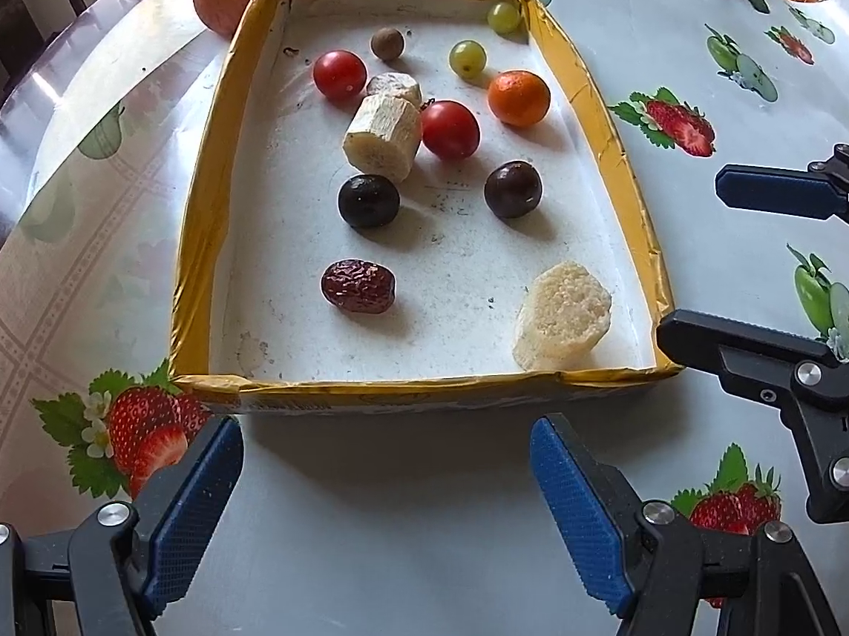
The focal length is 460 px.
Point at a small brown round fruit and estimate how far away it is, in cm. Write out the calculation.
Position in the image: (513, 188)
Opposite edges: (501, 165), (525, 214)
Apparent size = √((525 - 501)² + (214 - 165)²) = 55 px
Physical size ≈ 2.5 cm
Distance = focal length · physical size / apparent size = 460 · 2.5 / 55 = 20.9 cm
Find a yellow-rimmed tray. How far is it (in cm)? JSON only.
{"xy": [257, 336], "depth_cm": 18.4}
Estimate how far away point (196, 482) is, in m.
0.084
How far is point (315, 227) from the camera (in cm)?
20.9
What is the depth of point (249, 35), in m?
0.220
